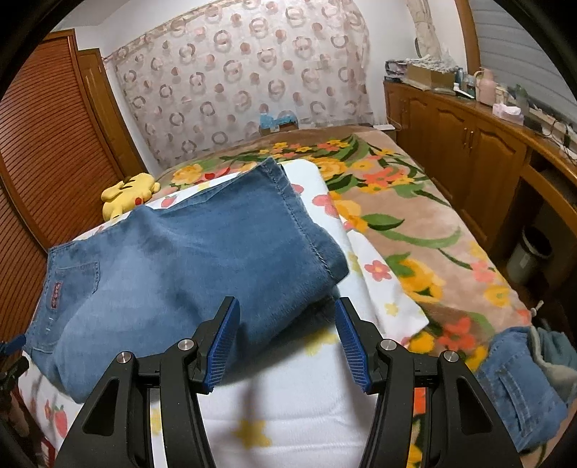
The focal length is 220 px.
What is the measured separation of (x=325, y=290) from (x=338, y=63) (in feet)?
6.65

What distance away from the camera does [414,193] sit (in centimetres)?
63.7

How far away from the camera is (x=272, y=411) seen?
0.12 meters

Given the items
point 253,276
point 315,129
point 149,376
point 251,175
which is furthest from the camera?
point 315,129

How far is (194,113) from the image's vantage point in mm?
1669

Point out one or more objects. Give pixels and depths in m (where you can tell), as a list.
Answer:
- floral blanket (415, 216): 0.557 m
- jeans (187, 267): 0.186 m
- wooden sideboard (487, 151)

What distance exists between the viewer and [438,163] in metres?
1.13

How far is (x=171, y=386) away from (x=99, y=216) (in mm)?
1324

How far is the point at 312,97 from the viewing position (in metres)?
1.61

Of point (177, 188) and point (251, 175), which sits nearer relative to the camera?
point (251, 175)

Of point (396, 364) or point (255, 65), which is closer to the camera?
point (396, 364)

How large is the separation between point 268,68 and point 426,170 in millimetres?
1498

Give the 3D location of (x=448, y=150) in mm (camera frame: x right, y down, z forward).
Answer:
(960, -577, 982)

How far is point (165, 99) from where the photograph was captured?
60.12 inches

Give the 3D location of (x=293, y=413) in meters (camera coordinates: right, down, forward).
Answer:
(0.005, 0.104, 0.113)

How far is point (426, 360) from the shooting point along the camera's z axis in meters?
0.07

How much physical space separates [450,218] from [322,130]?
100.2 cm

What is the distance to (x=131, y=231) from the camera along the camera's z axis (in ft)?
0.88
